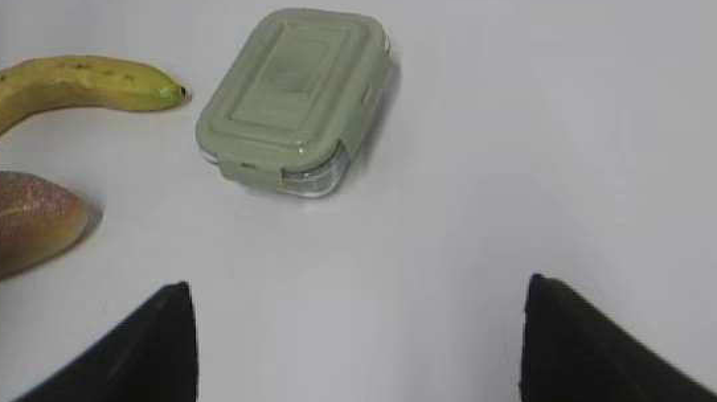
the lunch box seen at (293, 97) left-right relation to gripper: left
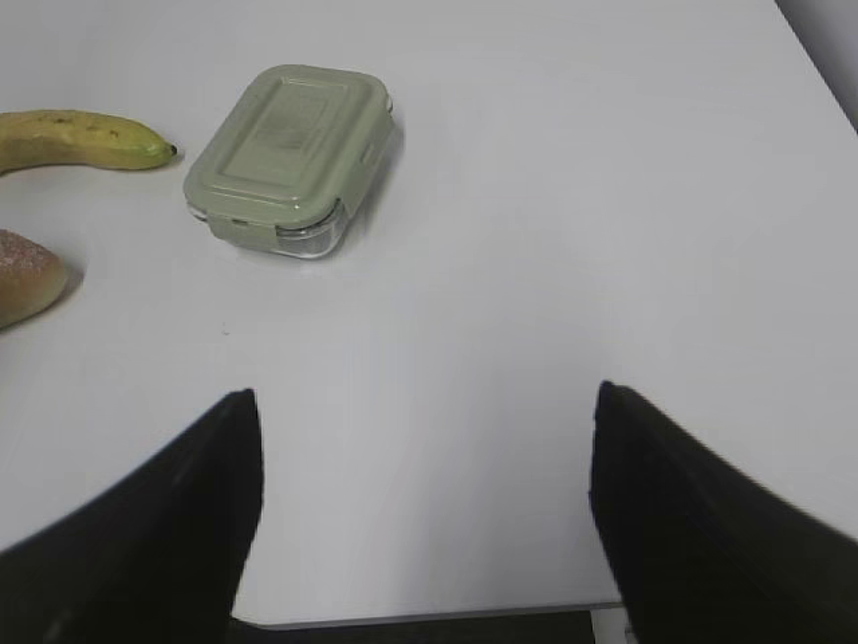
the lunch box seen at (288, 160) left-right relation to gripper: left
